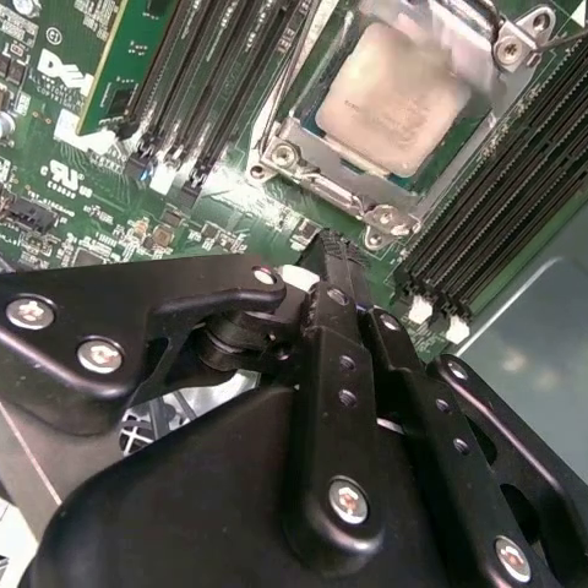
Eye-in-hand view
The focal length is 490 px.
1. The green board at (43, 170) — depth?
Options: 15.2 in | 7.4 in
7.4 in
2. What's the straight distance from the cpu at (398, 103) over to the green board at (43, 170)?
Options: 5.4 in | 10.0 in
5.4 in
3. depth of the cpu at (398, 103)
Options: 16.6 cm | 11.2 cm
16.6 cm
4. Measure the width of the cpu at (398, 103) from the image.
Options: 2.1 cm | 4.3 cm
4.3 cm
